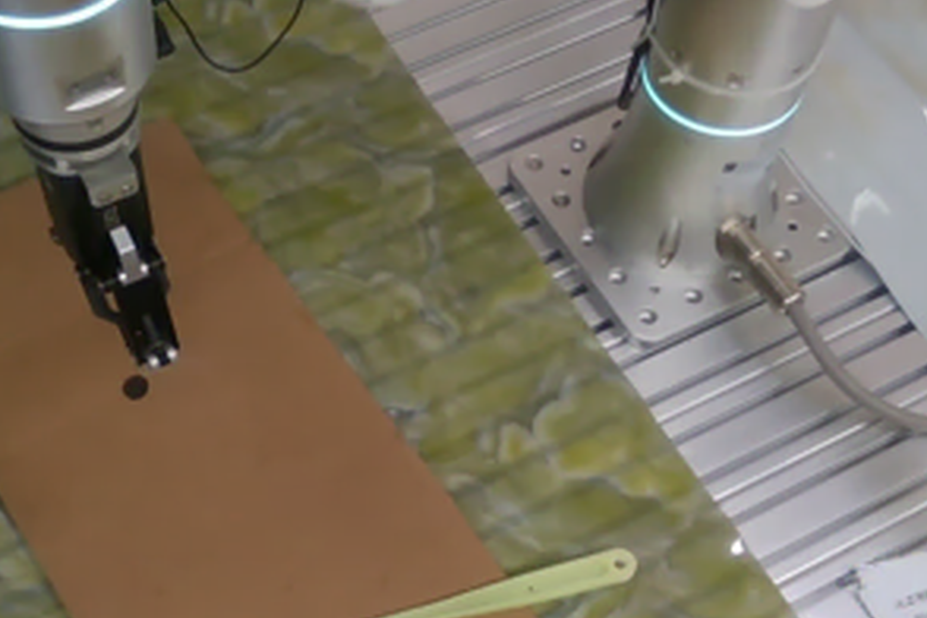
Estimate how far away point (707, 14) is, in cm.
100.5
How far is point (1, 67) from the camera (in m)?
0.714
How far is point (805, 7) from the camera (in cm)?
98.2
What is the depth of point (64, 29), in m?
0.692
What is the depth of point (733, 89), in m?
1.047
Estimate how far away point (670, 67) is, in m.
1.066
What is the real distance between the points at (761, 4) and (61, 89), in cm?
50.3
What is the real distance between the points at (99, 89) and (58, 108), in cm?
2.3
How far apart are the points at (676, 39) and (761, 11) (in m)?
0.077
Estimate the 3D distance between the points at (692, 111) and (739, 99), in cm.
3.8
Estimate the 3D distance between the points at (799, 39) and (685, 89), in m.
0.090
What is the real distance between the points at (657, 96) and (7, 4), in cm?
57.8
